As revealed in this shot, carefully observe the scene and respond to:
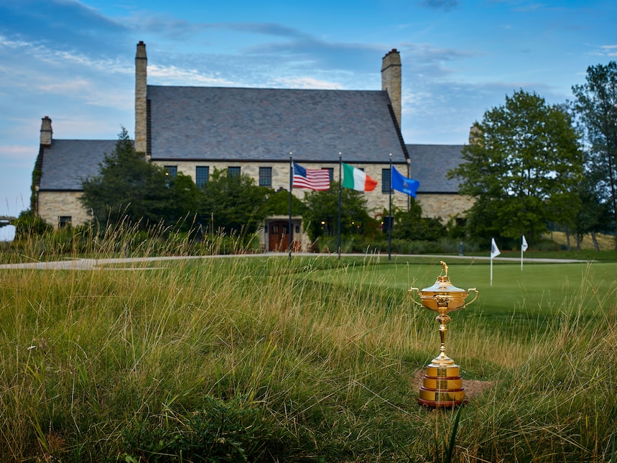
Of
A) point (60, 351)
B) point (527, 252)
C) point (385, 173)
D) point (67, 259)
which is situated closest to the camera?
point (60, 351)

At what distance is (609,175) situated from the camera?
4713 centimetres

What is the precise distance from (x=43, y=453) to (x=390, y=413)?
8.33 ft

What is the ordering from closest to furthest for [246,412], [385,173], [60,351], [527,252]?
[246,412], [60,351], [527,252], [385,173]

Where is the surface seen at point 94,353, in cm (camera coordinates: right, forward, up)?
(-173, 559, -99)

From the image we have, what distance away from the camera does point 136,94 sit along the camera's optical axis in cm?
4376

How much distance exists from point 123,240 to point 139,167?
28.1 m

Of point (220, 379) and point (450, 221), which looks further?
point (450, 221)

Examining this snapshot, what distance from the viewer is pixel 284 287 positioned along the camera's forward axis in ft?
27.4

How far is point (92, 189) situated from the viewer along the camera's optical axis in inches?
1430

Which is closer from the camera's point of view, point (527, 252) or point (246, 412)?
point (246, 412)

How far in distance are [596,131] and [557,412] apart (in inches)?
1834

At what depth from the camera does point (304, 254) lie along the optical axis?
9398 mm

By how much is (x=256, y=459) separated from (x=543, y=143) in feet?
122

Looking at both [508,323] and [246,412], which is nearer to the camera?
[246,412]

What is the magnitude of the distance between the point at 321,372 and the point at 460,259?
2416 centimetres

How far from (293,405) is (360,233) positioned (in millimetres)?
37356

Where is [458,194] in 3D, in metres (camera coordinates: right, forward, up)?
(9.93, 45.89, 2.45)

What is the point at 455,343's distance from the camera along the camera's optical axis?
907 centimetres

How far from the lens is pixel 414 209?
43.7 m

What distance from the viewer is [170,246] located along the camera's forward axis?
861 cm

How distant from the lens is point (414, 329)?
31.5 ft

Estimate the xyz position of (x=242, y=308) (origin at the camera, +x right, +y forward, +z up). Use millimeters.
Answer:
(-715, 7477, -827)
